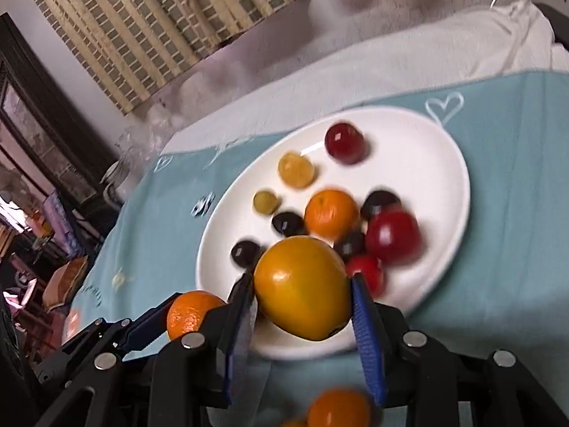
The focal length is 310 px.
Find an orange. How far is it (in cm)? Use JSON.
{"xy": [189, 309], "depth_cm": 16.6}
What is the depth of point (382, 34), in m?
0.877
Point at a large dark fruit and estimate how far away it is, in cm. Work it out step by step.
Location: (379, 200)
Edges: (360, 211), (395, 194)
Size in the image = √((395 − 360)² + (211 − 194)²) = 39 px
Real size ≈ 3.0 cm
Distance from the camera = focal length × real size ÷ size in the image = 310 × 3.0 ÷ 39 = 23.8 cm
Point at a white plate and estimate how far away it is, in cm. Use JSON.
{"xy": [412, 159], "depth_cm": 26.2}
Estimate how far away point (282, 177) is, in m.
0.318
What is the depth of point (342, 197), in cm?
24.1
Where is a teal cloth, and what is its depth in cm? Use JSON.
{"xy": [533, 276], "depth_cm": 14.3}
